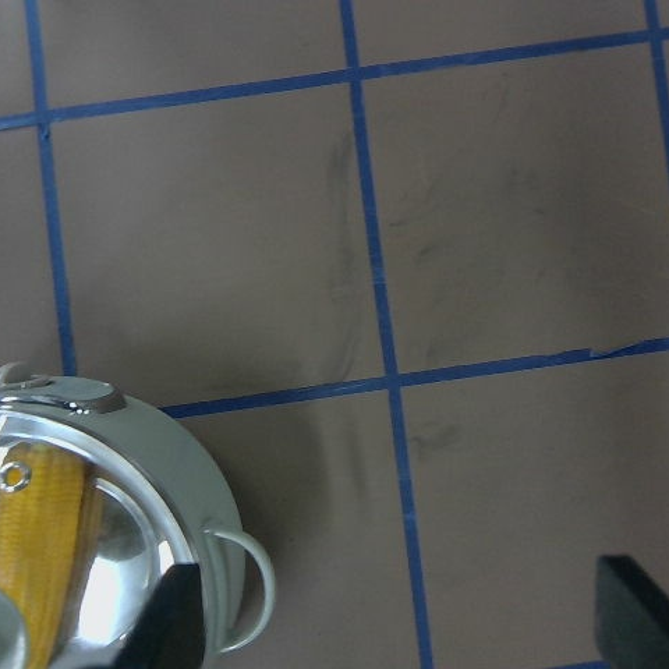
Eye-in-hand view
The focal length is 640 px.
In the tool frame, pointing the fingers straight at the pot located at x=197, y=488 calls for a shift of 104 mm to the left and 58 mm down.
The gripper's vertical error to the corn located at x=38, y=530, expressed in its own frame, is 84 mm down.
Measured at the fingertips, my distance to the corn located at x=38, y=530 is 318 mm.
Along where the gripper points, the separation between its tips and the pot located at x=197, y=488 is 232 mm.
